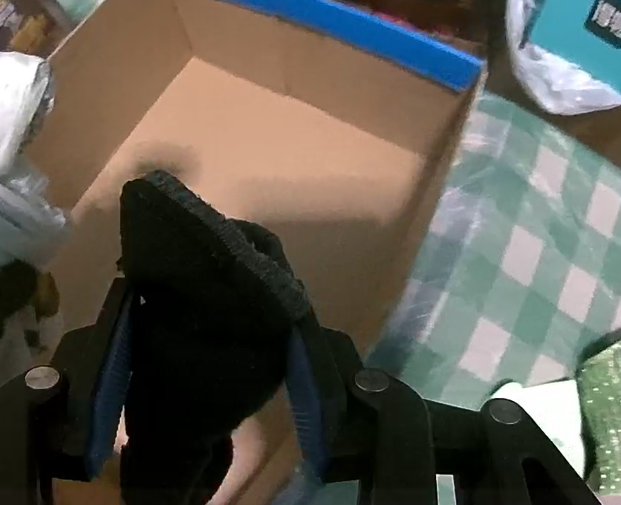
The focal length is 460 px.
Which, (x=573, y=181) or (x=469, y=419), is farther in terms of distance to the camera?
(x=573, y=181)

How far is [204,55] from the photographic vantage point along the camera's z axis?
0.34m

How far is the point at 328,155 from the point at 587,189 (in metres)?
0.21

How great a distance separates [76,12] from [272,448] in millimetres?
418

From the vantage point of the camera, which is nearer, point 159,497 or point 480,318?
point 159,497

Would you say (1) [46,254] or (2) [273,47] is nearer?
(1) [46,254]

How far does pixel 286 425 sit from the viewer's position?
0.899ft

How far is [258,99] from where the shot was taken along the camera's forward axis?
0.34m

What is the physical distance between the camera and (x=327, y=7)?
226 millimetres

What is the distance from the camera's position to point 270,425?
10.79 inches

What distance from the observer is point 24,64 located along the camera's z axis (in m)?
0.11

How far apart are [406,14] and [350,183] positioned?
52.0 centimetres

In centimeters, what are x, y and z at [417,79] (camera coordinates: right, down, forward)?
(6.5, -9.5, 24.6)

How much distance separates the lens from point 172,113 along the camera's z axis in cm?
33.3

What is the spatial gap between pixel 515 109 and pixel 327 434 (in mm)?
322

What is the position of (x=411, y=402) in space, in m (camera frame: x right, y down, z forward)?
(0.019, 0.027, 0.079)

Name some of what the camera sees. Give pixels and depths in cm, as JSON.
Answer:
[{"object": "table", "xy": [561, 234], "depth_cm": 30.9}, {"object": "black cloth", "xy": [204, 293], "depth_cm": 10.4}]

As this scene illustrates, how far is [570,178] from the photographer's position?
0.31m
